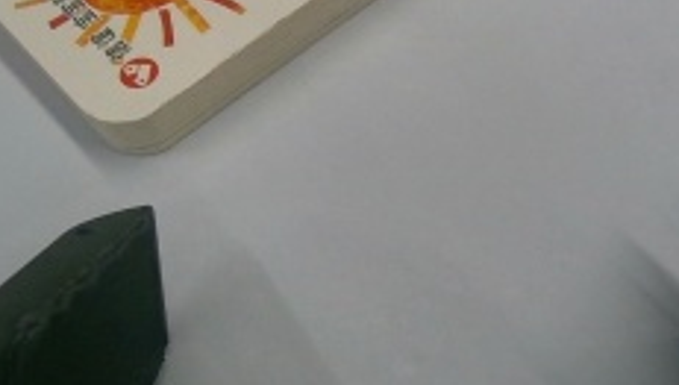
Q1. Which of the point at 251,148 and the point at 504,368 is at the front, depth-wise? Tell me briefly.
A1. The point at 504,368 is in front.

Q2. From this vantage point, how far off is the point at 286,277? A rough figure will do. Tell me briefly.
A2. Looks like 11cm.

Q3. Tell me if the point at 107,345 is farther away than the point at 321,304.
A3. Nope

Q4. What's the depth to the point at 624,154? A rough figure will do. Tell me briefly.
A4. Around 11cm.

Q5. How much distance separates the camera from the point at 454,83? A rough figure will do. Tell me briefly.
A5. The camera is 12cm from the point at 454,83.

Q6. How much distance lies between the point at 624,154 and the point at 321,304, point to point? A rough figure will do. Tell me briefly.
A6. That's roughly 6cm.

